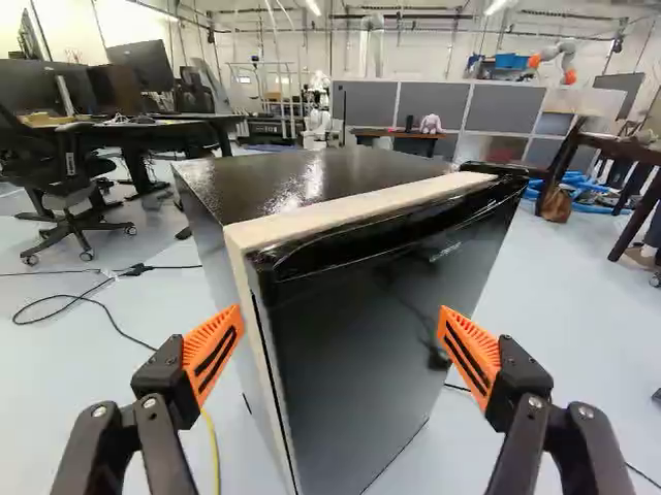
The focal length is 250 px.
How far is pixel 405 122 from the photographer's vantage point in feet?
10.54

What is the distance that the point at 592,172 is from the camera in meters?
3.28

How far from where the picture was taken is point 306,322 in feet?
0.73

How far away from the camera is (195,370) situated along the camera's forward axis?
0.402 ft

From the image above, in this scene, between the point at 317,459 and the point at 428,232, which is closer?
the point at 428,232

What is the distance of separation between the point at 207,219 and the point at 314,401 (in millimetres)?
244

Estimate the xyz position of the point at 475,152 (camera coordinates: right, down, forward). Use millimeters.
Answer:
(1801, -1407, 3281)

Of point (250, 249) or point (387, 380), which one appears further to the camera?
point (387, 380)

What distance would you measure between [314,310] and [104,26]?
303.87 inches

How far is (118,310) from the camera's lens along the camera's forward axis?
1.20m

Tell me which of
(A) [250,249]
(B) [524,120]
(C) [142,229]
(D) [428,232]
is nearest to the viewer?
(A) [250,249]

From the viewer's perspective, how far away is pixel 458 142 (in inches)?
127.97

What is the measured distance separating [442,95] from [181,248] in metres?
3.31

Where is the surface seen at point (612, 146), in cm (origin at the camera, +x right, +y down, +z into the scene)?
(209.2, -84.9, 182.4)

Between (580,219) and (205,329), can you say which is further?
(580,219)

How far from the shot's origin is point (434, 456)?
0.72 metres

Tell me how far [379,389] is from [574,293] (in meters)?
1.69

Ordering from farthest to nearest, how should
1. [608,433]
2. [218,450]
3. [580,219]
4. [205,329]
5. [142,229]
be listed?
[580,219]
[142,229]
[218,450]
[205,329]
[608,433]

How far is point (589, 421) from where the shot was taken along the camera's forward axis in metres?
0.09

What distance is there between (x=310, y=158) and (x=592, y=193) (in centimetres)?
369.1

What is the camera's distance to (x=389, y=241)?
25.5 centimetres

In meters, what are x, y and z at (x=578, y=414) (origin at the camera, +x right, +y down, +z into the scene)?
(0.098, 0.065, 0.098)

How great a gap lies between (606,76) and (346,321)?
9.82 meters
